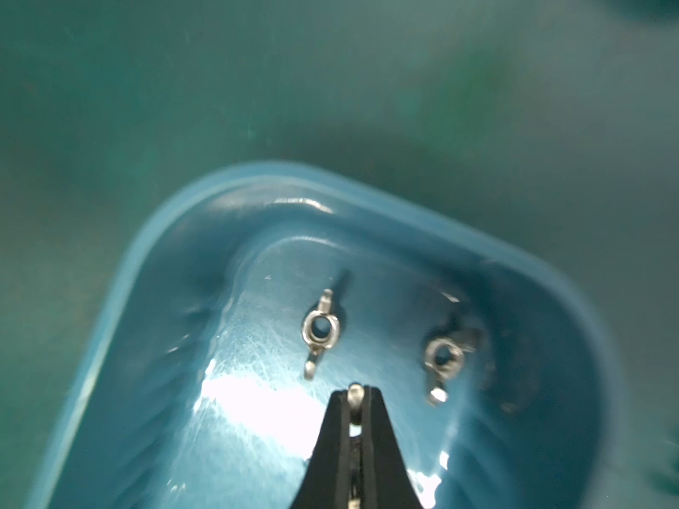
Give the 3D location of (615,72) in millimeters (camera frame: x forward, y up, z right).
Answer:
(171, 101, 163)

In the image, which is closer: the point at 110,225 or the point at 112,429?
the point at 112,429

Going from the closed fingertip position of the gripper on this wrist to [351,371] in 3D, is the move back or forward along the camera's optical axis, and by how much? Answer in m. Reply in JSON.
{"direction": "forward", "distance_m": 0.062}

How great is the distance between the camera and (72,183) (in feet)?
0.51

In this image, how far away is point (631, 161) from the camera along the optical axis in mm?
170

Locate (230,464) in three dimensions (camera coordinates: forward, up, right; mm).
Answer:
(154, -106, -59)

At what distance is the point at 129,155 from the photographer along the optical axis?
0.510ft

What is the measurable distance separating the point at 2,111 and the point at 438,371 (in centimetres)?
27.5

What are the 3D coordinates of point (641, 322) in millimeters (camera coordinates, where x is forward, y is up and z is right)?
(163, -36, 169)

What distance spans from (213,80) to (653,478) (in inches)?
12.58

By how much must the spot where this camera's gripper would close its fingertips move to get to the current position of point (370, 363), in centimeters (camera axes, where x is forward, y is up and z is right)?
(6.3, -0.6, 1.8)

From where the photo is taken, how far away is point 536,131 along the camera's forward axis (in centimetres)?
16.8

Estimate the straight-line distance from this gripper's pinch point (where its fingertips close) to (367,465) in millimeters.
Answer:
35

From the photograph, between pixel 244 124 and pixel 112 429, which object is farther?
pixel 244 124

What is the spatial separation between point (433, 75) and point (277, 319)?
15.7 cm

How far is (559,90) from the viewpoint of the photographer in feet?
0.56

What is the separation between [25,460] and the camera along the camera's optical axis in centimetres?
14.9

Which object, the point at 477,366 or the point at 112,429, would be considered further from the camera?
the point at 477,366

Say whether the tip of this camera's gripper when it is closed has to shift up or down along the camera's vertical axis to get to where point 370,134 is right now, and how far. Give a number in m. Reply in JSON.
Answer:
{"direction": "up", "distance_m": 0.113}

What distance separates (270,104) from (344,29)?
59 mm

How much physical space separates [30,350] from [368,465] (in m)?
0.20

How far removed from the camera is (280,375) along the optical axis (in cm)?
15.6

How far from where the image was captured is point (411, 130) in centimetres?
16.4

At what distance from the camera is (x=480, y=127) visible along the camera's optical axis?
0.545 ft

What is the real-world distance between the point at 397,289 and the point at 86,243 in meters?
0.17
